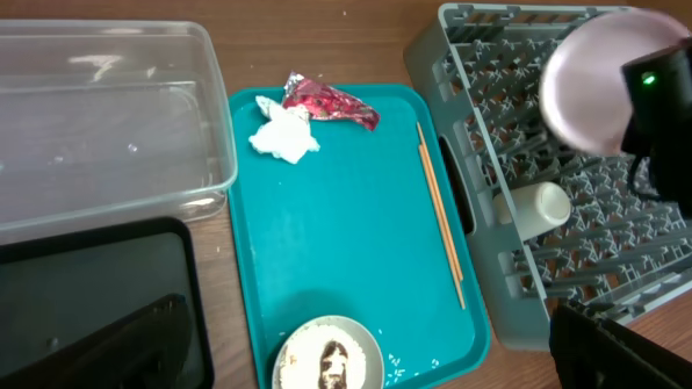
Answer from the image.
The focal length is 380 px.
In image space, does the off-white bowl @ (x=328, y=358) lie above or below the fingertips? In the 2D image, the off-white bowl @ (x=328, y=358) is below the fingertips.
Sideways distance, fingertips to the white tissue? The arm's lateral step to align the jaws with the white tissue is 10.7 centimetres left.
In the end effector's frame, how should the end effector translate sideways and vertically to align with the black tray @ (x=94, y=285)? The sideways and vertical offset from the gripper's axis to the black tray @ (x=94, y=285) is 28.3 centimetres left and 19.0 centimetres down.
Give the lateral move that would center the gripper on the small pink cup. Taken left-right from the claw, the small pink cup is located 21.5 centimetres right.
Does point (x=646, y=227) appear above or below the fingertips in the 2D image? In the 2D image, point (x=646, y=227) is above the fingertips.
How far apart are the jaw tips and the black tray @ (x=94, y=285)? The separation between the fingertips and the black tray measures 40.7 centimetres.
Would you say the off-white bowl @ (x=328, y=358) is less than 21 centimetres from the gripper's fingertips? Nope
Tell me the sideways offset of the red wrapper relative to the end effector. Laterally, the red wrapper lies away from the gripper tips by 5.6 centimetres left.
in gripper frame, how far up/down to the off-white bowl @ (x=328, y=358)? The up/down offset of the off-white bowl @ (x=328, y=358) from the tool axis, in the gripper's own frame, is 29.0 centimetres down.
